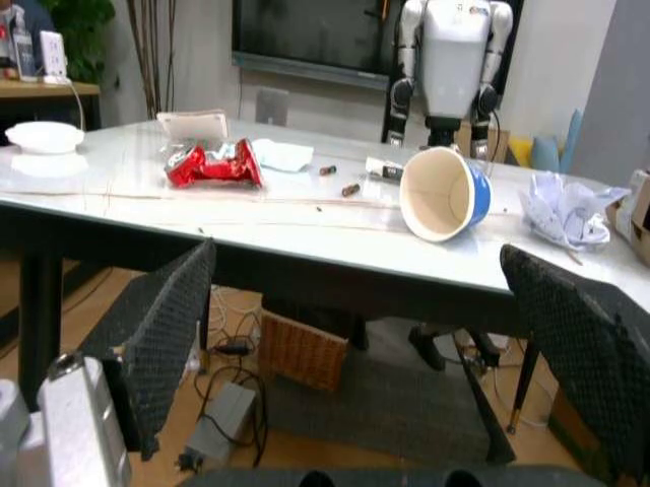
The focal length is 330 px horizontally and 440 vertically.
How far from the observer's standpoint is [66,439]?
57mm

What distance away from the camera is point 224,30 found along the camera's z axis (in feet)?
8.191

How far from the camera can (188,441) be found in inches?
40.72

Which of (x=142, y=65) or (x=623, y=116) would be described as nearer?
(x=623, y=116)

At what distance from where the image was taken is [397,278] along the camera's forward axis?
325mm

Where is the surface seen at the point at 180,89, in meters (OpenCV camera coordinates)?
(-1.153, -0.929, 2.628)

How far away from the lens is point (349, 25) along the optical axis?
2.340 meters

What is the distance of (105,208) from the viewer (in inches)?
13.73

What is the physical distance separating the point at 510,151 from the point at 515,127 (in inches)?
7.88

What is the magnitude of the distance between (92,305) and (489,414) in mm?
1788

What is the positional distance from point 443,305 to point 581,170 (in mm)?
1822

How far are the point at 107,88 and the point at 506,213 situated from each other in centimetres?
310.0

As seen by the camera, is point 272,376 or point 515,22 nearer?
point 272,376

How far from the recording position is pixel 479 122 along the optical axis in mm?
1148

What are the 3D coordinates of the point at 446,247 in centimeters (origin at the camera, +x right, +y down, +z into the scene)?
(14.4, 0.3, 38.6)

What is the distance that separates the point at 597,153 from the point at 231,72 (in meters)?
2.380

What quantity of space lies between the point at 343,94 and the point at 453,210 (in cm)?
233.8

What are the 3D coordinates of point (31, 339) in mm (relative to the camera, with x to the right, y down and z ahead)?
(-402, 99, 447)

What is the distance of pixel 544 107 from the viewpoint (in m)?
2.451

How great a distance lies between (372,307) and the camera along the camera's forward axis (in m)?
0.342

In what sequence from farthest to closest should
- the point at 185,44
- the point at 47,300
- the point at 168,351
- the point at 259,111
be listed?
1. the point at 185,44
2. the point at 259,111
3. the point at 47,300
4. the point at 168,351

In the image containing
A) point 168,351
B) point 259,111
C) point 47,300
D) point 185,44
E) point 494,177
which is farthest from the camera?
point 185,44

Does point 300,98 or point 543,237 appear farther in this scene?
point 300,98
